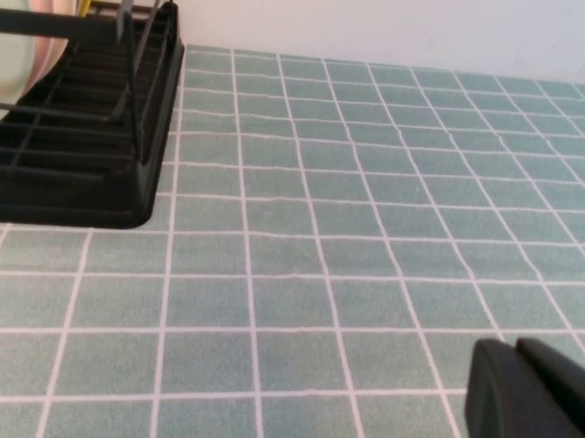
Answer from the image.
**Question:** The point at (64, 396) is how far from the camera in cm?
**Answer:** About 25 cm.

**Question:** Please report the distance between the lens and the point at (340, 161). In cm, please.
**Answer:** Somewhere near 42 cm.

**Question:** Compute the depth of the point at (15, 191) in camera coordinates. In cm, please.
**Answer:** About 31 cm.

**Question:** Q: distance between the point at (340, 161) and the point at (515, 230) in cm?
**Answer:** I get 13 cm.

